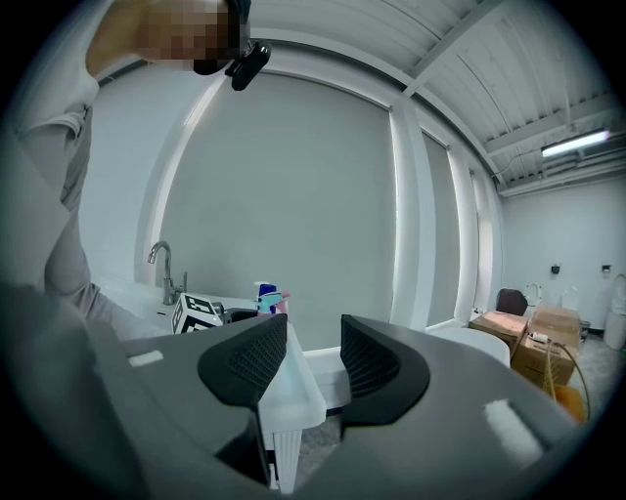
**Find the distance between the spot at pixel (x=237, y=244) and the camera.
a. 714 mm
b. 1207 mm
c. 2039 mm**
a

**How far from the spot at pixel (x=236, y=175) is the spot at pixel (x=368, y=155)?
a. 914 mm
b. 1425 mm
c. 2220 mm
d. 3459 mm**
a

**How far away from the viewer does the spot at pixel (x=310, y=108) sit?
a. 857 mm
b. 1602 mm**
a

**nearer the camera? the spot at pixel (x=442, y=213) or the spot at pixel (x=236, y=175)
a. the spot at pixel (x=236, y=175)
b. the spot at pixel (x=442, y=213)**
a

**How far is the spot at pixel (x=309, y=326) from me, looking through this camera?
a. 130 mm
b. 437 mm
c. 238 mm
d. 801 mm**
d

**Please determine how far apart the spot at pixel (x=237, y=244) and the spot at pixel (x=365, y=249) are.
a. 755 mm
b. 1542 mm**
a

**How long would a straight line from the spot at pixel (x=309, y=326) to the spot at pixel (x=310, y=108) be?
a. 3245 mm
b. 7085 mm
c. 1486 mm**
c

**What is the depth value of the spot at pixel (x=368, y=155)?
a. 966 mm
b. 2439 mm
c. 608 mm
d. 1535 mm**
a

